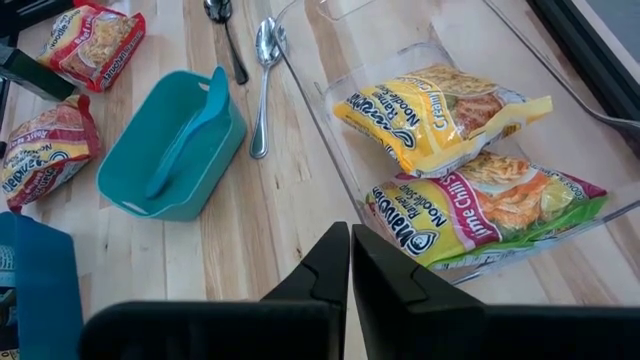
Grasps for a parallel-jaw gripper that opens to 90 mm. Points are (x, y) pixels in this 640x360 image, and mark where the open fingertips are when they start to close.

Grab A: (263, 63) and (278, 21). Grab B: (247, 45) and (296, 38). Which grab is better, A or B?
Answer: B

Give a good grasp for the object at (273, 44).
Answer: [[252, 47], [290, 39]]

